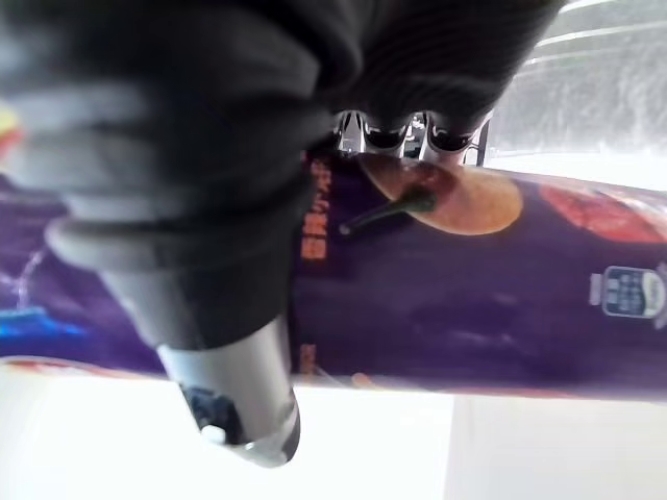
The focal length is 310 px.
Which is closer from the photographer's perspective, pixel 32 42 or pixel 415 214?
pixel 32 42

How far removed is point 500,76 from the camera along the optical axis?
72 mm

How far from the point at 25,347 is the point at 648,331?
0.549 ft

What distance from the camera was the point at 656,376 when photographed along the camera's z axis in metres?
0.087

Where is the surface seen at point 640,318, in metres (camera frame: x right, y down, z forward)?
(0.087, 0.015, 0.085)

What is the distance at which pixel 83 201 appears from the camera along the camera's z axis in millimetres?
50

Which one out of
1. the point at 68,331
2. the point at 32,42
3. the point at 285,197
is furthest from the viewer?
the point at 68,331

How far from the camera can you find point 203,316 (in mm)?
61

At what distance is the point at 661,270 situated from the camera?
0.282 ft

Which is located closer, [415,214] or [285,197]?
[285,197]

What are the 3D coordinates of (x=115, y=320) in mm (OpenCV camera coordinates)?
(-55, 15, 82)

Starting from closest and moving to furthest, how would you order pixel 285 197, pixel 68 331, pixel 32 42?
pixel 32 42, pixel 285 197, pixel 68 331

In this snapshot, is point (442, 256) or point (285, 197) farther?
point (442, 256)

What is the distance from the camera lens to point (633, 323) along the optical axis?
85mm

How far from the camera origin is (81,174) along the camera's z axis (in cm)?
4.6

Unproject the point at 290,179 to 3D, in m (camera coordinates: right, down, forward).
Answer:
(-0.007, -0.015, 0.058)

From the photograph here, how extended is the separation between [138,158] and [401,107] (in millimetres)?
66

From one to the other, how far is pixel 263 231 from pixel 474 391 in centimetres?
7.6

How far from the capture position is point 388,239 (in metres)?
0.084

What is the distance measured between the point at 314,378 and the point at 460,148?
0.290 ft

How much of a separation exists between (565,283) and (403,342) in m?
0.047

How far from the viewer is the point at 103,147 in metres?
0.044

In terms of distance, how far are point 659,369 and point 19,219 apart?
17.6 centimetres
